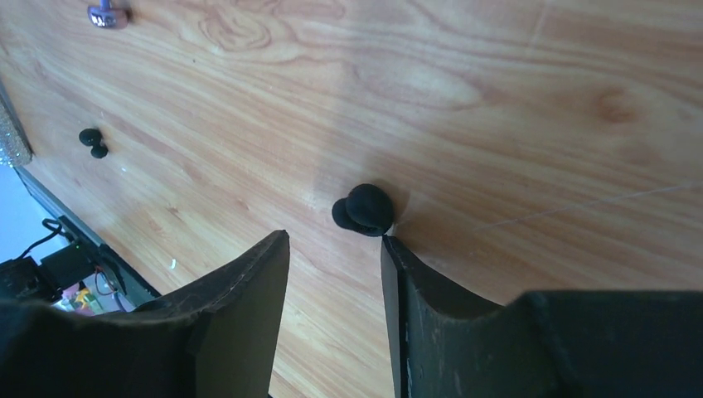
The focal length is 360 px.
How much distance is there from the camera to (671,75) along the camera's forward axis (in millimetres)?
74

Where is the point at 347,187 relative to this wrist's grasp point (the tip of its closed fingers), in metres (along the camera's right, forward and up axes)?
(0.006, 0.002, 0.022)

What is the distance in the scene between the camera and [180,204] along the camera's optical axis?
274 mm

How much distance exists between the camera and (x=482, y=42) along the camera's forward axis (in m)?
0.093

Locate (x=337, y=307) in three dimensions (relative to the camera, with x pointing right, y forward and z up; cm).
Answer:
(-0.6, 20.3, -6.3)

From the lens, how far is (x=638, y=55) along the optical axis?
7.6 centimetres

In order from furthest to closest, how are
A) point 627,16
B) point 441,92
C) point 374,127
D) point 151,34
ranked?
point 151,34 > point 374,127 > point 441,92 > point 627,16

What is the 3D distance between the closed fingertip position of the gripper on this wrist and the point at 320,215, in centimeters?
2.5

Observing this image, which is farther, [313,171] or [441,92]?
[313,171]

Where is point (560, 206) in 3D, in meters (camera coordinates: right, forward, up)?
(0.061, 0.101, -0.003)

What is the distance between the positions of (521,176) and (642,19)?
0.146 feet

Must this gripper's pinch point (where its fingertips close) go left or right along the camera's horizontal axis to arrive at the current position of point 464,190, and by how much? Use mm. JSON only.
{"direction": "right", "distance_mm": 44}

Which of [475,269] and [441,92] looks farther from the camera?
[475,269]

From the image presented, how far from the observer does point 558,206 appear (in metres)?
0.101

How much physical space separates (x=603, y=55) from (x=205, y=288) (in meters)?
0.106

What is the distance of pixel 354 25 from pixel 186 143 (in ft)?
0.490

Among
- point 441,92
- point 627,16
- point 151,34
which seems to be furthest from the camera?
point 151,34

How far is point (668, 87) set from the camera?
0.246 ft

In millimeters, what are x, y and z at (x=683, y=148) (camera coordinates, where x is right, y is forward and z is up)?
(75, 78, 11)

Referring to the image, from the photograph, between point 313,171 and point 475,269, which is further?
point 313,171

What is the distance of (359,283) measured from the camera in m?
0.179

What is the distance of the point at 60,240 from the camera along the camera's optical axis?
25.05 inches

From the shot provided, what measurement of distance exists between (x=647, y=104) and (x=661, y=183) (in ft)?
0.065

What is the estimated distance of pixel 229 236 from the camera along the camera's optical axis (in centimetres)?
24.7

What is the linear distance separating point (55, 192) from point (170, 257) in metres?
0.392

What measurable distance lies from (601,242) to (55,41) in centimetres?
36.8

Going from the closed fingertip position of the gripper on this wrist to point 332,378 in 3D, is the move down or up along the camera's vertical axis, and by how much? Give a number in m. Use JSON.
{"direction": "down", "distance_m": 0.113}
